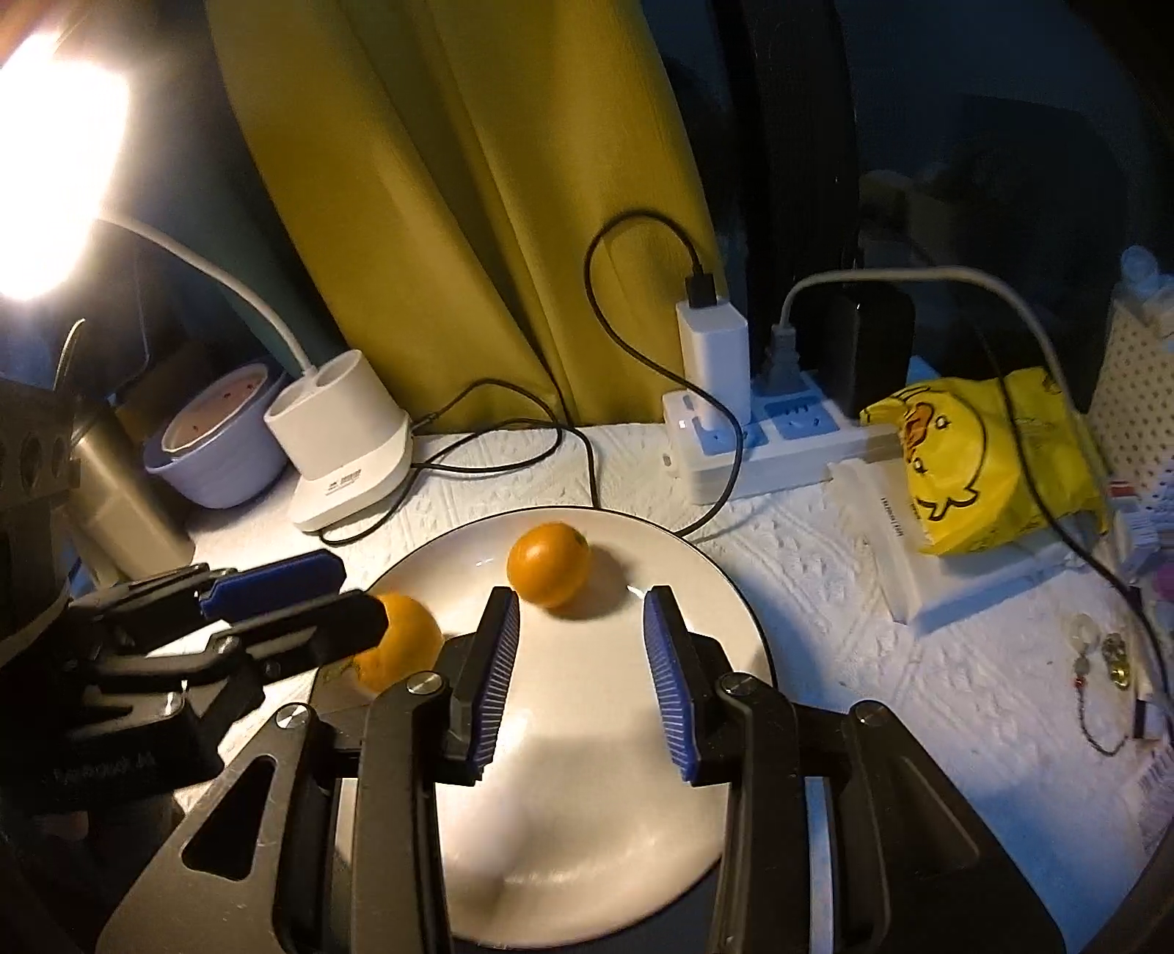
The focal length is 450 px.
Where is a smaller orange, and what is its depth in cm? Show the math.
Location: (548, 568)
Opposite edges: (520, 536), (576, 591)
Span in pixels = √((576 − 520)² + (591 − 536)²) = 78 px
Physical span ≈ 3.1 cm
Distance from the camera = focal length × physical span / span in pixels = 450 × 3.1 / 78 = 17.9 cm
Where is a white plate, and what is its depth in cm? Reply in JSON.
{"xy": [580, 833], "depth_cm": 11.6}
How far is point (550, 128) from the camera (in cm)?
16.3
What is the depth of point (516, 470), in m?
0.280
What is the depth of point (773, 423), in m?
0.219
